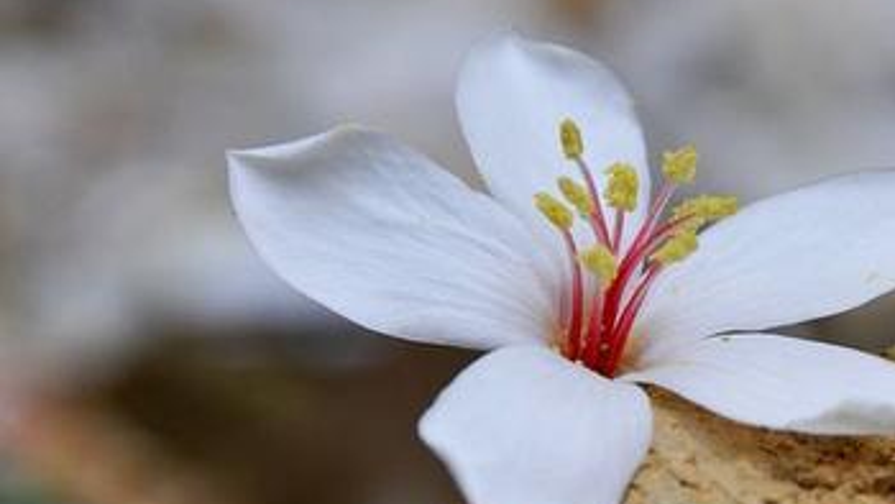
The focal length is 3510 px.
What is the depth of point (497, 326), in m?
0.186
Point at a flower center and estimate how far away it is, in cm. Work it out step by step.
Position in the image: (620, 244)
Edge pixels: (581, 362), (666, 152)
Apparent size = √((666 - 581)² + (362 - 152)²) = 227 px
Actual size ≈ 1.2 cm
Distance = focal length · actual size / apparent size = 3510 · 1.2 / 227 = 18.6 cm
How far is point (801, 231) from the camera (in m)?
0.192
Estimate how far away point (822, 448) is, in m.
0.186
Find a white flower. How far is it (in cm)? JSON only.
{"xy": [594, 280], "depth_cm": 19.4}
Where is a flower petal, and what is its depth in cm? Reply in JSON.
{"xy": [806, 254], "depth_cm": 19.1}
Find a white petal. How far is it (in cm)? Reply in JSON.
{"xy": [809, 387], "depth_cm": 18.0}
